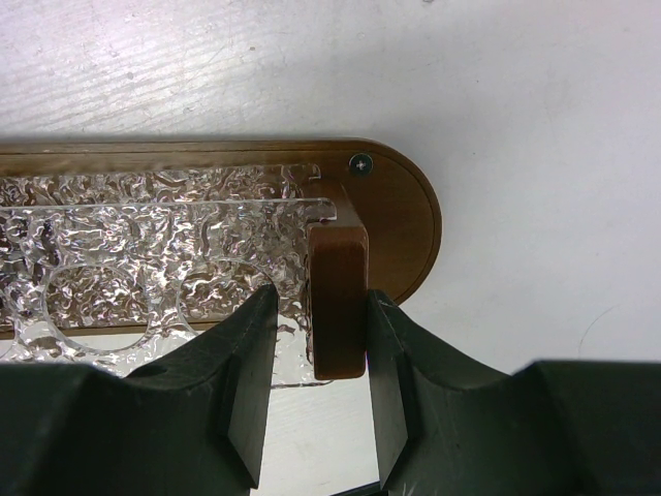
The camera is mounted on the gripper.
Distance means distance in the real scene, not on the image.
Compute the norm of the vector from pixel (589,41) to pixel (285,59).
Approximately 6 in.
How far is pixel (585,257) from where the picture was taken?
Approximately 10 in.
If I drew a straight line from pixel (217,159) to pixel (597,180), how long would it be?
Approximately 9 in.
